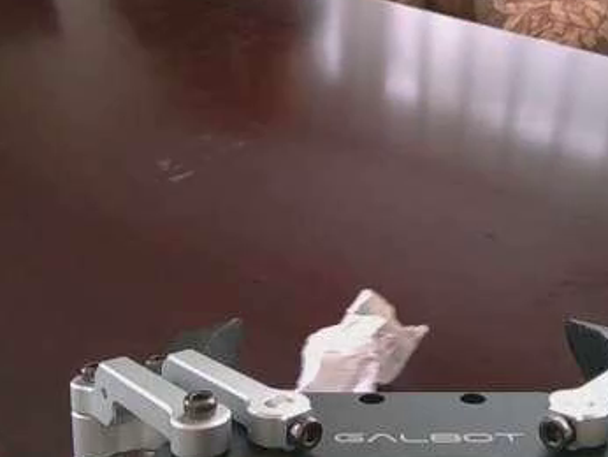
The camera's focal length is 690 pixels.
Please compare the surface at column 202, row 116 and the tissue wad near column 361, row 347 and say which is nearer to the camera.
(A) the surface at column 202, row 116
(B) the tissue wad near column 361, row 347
(B)
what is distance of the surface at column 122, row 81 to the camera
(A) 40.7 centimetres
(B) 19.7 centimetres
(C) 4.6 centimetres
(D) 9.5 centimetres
(A)
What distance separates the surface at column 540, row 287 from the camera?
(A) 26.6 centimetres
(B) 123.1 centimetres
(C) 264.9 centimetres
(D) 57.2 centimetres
(A)
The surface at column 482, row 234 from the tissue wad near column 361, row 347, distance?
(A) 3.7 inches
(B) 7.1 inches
(A)
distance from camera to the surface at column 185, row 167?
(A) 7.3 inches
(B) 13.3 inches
(B)
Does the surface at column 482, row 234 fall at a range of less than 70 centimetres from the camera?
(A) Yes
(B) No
(A)
